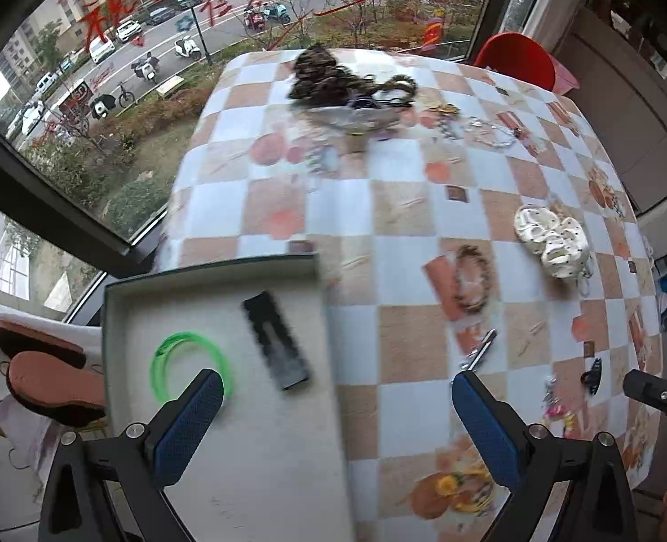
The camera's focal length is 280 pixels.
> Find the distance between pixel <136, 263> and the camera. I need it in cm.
64
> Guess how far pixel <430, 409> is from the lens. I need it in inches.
8
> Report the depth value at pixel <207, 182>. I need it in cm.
27
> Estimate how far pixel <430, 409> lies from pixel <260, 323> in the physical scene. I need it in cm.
16
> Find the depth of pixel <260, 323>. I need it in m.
0.22
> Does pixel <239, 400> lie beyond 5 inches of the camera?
yes
